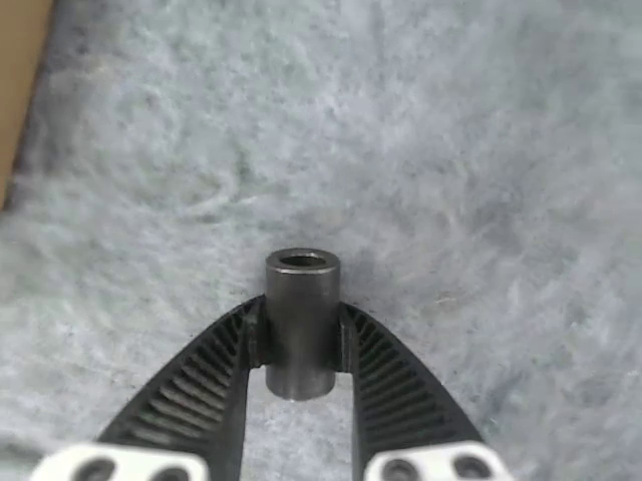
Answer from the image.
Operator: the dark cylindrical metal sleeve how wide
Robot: 0.017 meters
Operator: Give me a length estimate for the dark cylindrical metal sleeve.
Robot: 0.039 meters
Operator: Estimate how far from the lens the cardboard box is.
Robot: 0.104 meters
